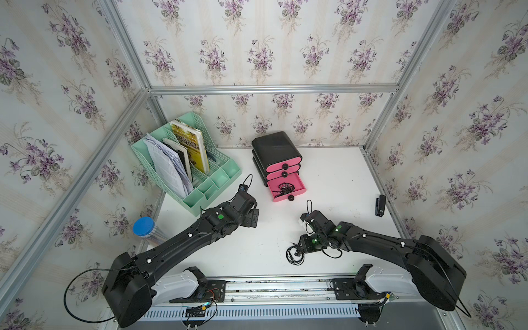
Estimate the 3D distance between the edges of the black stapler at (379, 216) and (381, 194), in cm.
10.5
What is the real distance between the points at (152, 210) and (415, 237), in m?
1.254
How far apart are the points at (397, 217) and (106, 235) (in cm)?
126.5
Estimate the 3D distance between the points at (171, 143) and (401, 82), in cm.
111.3
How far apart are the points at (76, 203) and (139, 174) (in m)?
0.368
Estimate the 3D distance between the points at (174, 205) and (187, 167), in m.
0.203
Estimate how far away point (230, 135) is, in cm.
121.3
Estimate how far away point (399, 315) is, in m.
0.714
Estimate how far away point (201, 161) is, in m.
1.022
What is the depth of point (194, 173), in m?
1.069
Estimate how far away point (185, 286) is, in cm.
58.6
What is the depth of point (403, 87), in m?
0.942
